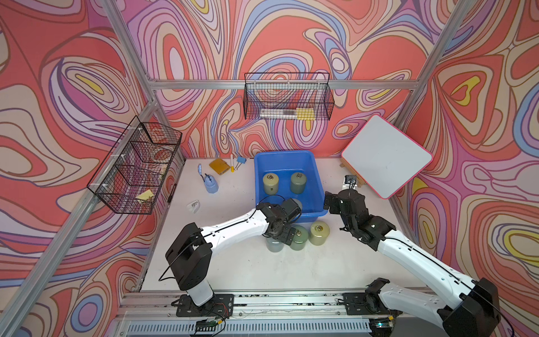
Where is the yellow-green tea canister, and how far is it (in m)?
(319, 230), 0.836 m
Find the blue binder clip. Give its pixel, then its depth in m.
(240, 160), 1.207 m
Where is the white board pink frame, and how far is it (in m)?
(385, 159), 1.143 m
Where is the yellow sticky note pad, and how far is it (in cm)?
(220, 166), 117.3 cm
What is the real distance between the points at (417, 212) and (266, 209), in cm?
77.2
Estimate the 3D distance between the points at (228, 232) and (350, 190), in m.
0.371
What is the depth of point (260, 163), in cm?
107.6
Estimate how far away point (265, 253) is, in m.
0.880
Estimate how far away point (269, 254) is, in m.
0.874
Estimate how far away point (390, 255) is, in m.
0.517
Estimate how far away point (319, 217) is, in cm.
95.2
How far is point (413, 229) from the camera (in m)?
0.974
